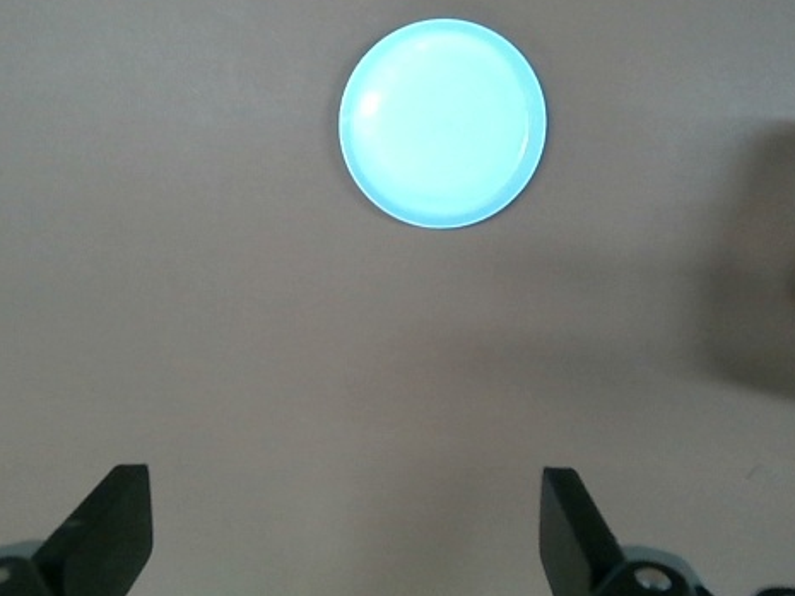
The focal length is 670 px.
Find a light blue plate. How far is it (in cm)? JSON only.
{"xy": [443, 101], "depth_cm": 60.3}
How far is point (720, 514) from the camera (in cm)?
66.0
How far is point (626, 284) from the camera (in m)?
0.63
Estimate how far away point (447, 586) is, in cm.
68.3
